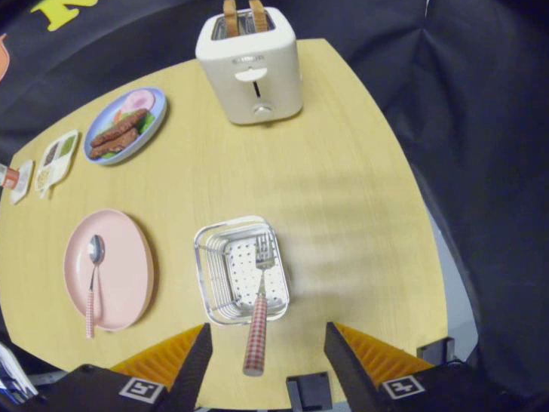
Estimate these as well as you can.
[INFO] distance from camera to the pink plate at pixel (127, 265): 31.1 centimeters
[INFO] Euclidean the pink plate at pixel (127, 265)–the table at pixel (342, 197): 33.7 centimeters
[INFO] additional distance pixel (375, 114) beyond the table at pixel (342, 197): 5.1 centimeters
